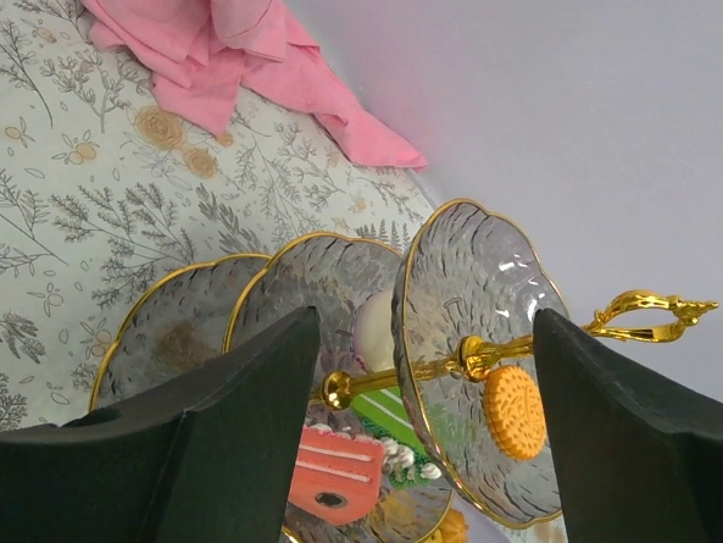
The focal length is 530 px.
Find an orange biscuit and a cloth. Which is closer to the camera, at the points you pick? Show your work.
Orange biscuit: pixel (513, 408), depth ≈ 26.6 cm
Cloth: pixel (194, 11), depth ≈ 41.3 cm
Comparison: 26.6 < 41.3
Closer to the camera: orange biscuit
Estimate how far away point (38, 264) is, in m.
0.331
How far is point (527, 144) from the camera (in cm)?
62.4
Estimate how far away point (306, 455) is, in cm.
27.7
